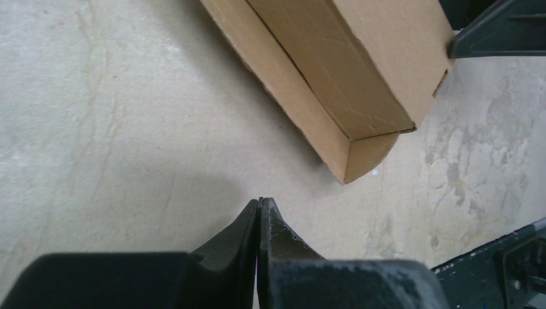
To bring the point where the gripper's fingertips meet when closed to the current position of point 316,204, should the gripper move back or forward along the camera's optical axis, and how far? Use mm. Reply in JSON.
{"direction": "forward", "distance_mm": 45}

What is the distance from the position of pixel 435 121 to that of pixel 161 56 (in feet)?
0.842

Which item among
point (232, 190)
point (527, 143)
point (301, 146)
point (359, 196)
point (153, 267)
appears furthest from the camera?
point (527, 143)

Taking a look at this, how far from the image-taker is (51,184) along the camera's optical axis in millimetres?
120

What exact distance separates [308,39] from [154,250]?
14.8 cm

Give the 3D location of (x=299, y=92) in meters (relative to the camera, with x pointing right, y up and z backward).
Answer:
(0.015, 0.043, -0.185)

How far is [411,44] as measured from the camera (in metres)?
0.172

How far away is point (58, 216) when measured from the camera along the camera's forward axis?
0.120 metres

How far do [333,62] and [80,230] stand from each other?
0.526 ft

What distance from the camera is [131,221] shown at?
0.135 metres

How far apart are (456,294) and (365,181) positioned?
170 mm

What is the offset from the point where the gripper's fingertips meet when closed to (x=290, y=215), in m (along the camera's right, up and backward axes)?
(0.016, -0.014, -0.033)

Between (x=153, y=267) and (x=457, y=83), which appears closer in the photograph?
(x=153, y=267)

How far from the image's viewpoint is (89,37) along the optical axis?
129 millimetres

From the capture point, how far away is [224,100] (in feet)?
0.532

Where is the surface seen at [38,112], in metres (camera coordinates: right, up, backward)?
(-0.103, 0.019, -0.119)

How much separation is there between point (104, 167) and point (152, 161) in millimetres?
21

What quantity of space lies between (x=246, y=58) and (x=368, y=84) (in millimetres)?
74

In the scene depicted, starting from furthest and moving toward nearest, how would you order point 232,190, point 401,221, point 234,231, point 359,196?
point 401,221 > point 359,196 > point 232,190 > point 234,231

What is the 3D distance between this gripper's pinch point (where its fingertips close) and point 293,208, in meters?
0.041

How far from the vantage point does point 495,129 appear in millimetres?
344

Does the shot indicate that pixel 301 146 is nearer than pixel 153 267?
No

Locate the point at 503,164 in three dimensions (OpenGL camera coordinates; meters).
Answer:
(0.290, -0.010, -0.351)

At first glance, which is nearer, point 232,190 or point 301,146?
point 232,190

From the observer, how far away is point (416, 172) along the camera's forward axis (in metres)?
0.255

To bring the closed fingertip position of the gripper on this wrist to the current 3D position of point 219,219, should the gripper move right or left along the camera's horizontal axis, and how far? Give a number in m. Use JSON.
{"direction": "left", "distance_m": 0.025}

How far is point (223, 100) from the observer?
162 millimetres
